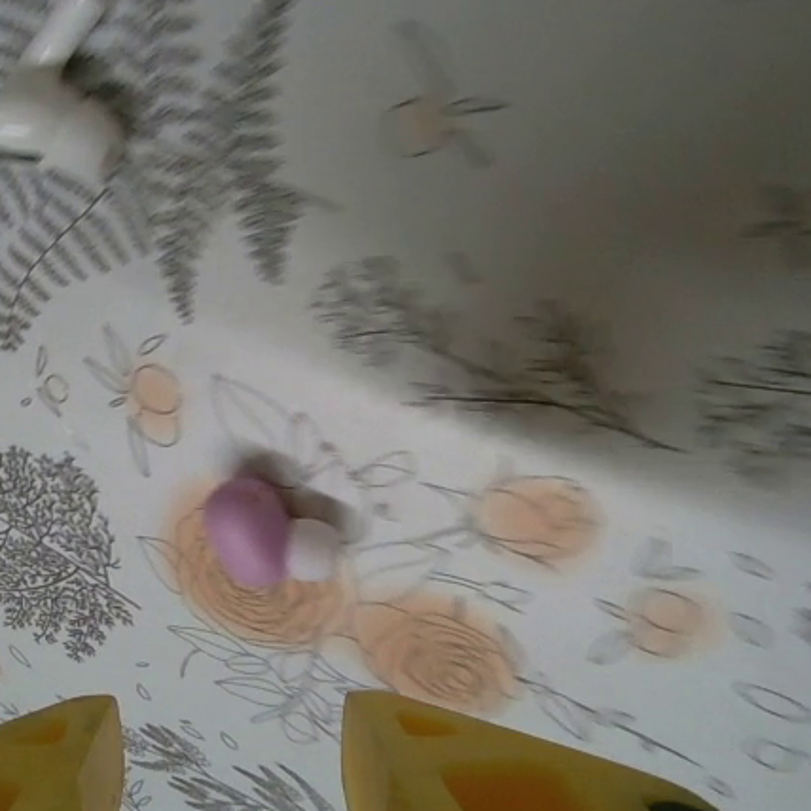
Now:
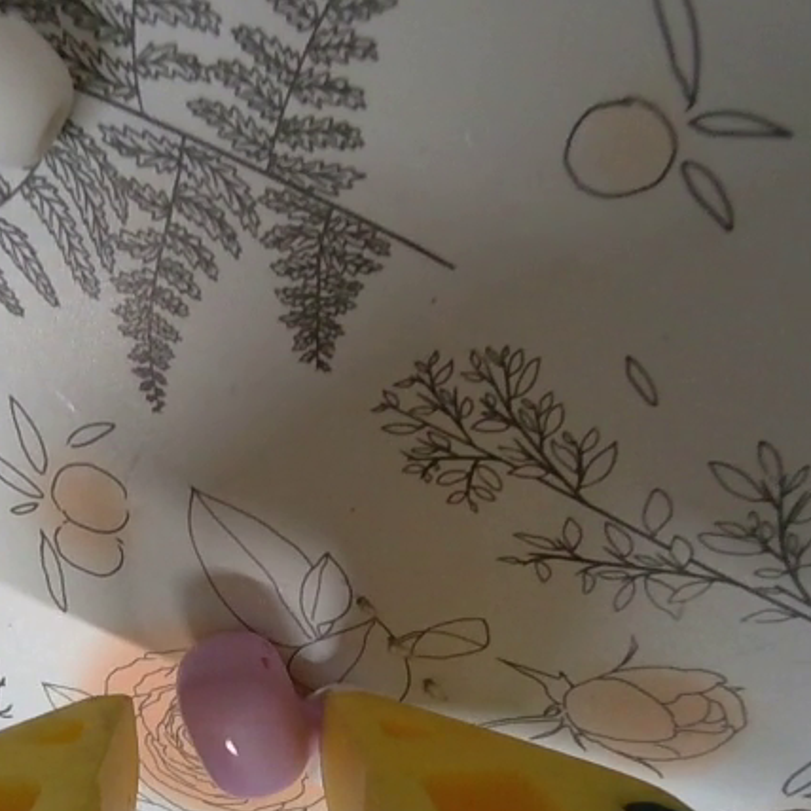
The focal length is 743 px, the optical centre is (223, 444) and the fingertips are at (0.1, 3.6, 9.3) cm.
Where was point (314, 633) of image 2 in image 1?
[300, 475]
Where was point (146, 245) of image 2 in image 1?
[171, 219]
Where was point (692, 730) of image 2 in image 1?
[564, 527]
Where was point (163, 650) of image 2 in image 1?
[210, 500]
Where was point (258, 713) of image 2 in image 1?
[274, 548]
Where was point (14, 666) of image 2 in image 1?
[119, 524]
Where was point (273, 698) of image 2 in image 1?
[281, 533]
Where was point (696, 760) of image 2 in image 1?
[574, 554]
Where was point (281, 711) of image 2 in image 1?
[287, 544]
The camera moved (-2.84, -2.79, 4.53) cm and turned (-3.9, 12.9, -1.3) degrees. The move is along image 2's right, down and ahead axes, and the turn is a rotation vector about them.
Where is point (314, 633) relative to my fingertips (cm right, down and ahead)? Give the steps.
Match in image 1: (300, 475)
Lens distortion: small
Corrected for the turn = (300, 475) rotated by (3.9, -12.9, 1.3) degrees = (132, 424)
Parallax in y = 424 − 633 = -209 px
Pixels from centre = 424 − 444 = -20 px
Depth = (focal length × move down − pixels from centre × move ahead) ÷ parallax = (743 × (-2.79) − (-20) × 4.53) ÷ (-209) = (-2072.97 − (-90.6)) ÷ (-209) = -1982.37 ÷ (-209) = 9.5 cm
Right of the camera = (x − centre x) × depth ÷ focal length = (314 − 223) × 9.5 ÷ 743 = 1.2 cm
Down from the camera = (y − centre y) × depth ÷ focal length = (633 − 444) × 9.5 ÷ 743 = 2.4 cm
From the fingertips = (right, down, depth) − fingertips = (1.2, 2.4, 9.5) − (0.1, 3.6, 9.3) = (1.1, -1.2, 0.2) cm
Between the fingers? maybe
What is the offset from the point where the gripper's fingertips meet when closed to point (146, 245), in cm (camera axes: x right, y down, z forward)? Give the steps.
Match in image 1: (171, 219)
Lens distortion: small
Corrected for the turn = (171, 219) rotated by (3.9, -12.9, 1.3) degrees = (0, 148)
Parallax in x = 0 − 146 = -146 px
Pixels from centre = 0 − 223 = -223 px
Depth = (focal length × move right − pixels from centre × move ahead) ÷ parallax = (743 × (-2.84) − (-223) × 4.53) ÷ (-146) = (-2110.12 − (-1010.19)) ÷ (-146) = -1099.93 ÷ (-146) = 7.5 cm
Right of the camera = (x − centre x) × depth ÷ focal length = (146 − 223) × 7.5 ÷ 743 = -0.8 cm
Down from the camera = (y − centre y) × depth ÷ focal length = (245 − 444) × 7.5 ÷ 743 = -2.0 cm
From the fingertips = (right, down, depth) − fingertips = (-0.8, -2.0, 7.5) − (0.1, 3.6, 9.3) = (-0.9, -5.6, -1.8) cm
Between the fingers? no
